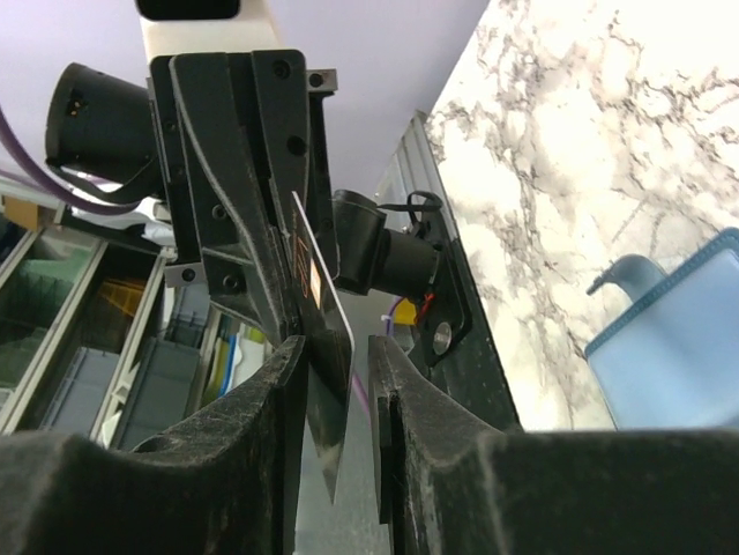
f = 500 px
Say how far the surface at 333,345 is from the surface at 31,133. Approximately 766 mm.
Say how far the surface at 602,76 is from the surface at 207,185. Approximately 293 mm.
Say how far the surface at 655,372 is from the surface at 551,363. Approximately 89 mm.
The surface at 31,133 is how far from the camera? Somewhere near 688 mm.
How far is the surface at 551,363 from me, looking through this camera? That's 326 mm.
